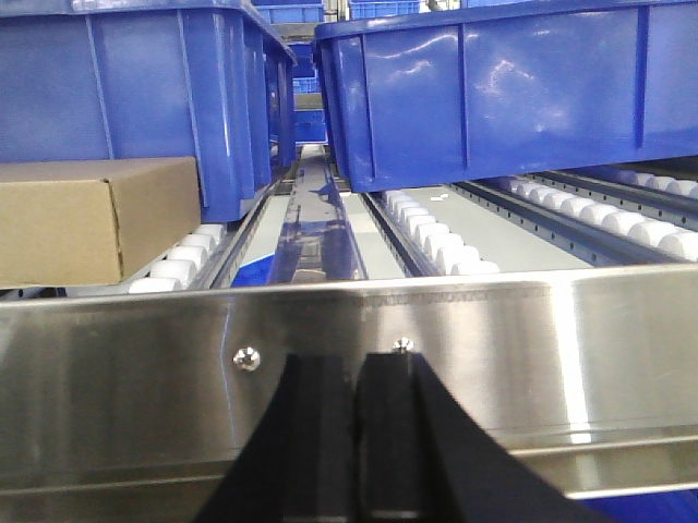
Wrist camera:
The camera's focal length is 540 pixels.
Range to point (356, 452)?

3.2 inches

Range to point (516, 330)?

7.9 inches

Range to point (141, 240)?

11.9 inches

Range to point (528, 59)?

21.5 inches

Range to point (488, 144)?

22.5 inches

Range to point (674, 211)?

18.5 inches

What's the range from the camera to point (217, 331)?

7.6 inches

